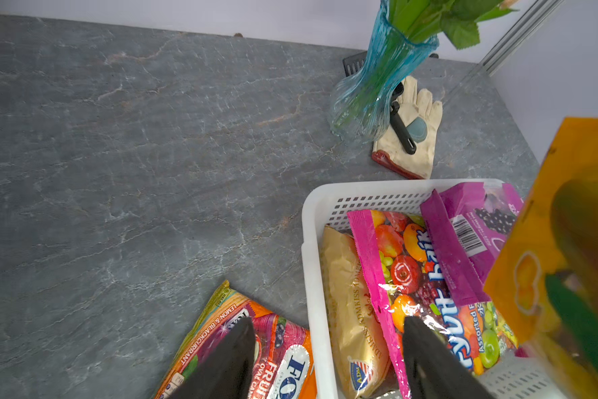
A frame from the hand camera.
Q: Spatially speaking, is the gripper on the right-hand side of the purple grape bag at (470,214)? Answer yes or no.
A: No.
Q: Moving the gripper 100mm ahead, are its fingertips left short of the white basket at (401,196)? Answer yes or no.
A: Yes.
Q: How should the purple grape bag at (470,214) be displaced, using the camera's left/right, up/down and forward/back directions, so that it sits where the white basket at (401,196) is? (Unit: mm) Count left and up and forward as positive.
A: 73, 21, 34
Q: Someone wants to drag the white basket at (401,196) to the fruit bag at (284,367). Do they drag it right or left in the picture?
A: left
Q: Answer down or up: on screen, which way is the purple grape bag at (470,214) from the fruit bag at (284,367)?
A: up
